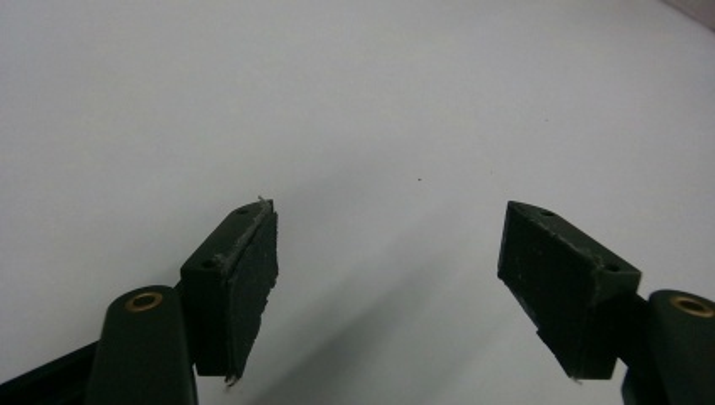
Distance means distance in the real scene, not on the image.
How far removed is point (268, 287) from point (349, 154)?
0.321ft

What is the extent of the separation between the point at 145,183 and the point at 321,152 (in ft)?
0.246

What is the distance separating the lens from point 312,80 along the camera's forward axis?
0.646 feet

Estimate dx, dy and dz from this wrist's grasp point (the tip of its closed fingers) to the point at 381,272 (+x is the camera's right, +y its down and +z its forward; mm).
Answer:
(0, 20, 33)

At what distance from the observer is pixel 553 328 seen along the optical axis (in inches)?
3.11

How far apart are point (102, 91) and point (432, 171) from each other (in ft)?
0.527

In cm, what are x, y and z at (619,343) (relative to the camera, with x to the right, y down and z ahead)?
(5.0, 2.7, 7.0)

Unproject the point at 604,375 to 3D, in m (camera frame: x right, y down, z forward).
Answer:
(0.049, 0.034, 0.072)

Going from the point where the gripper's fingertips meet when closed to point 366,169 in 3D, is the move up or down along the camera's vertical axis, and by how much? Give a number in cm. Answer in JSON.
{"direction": "up", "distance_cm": 2.3}

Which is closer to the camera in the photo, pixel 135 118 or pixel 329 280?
pixel 329 280

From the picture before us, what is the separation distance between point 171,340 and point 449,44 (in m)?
0.233

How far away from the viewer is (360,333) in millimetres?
133

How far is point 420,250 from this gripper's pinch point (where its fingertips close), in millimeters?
46

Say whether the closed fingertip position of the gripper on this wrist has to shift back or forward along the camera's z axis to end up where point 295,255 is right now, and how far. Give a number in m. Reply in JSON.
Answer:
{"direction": "forward", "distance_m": 0.030}

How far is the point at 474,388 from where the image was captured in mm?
129

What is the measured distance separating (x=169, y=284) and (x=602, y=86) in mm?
275

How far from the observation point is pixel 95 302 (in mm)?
123

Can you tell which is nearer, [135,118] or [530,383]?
[530,383]

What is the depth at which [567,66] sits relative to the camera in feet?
0.800

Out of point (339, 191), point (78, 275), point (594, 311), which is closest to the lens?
point (594, 311)

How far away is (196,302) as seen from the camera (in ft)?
0.215

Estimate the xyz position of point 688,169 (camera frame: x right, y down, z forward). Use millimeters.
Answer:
(192, -19, 211)

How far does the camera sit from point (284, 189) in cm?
15.9

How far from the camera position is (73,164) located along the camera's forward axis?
0.488 feet

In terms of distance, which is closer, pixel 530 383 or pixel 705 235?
pixel 530 383

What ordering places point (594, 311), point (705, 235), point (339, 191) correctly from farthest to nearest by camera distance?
1. point (705, 235)
2. point (339, 191)
3. point (594, 311)
